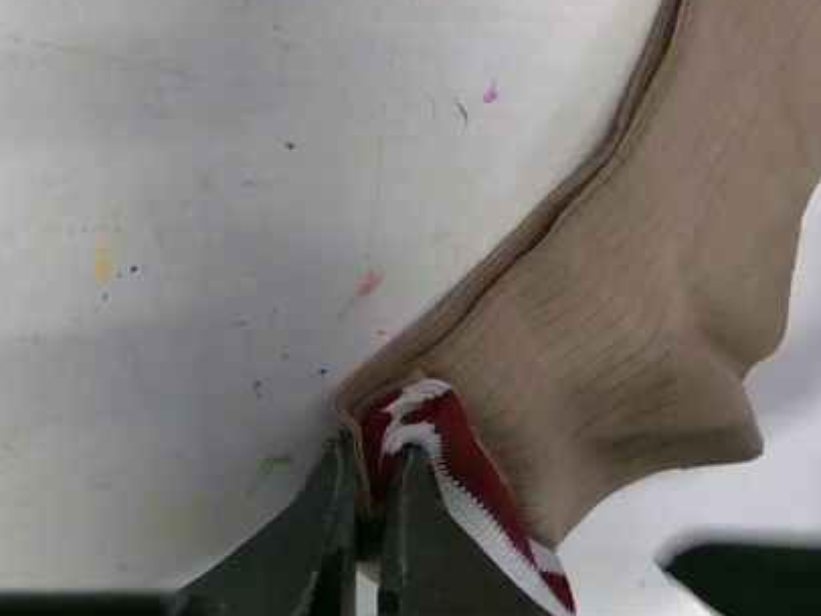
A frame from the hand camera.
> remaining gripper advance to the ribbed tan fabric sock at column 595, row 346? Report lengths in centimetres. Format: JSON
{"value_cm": 4}
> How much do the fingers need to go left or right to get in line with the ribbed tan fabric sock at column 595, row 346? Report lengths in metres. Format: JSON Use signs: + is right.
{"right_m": 0.05}
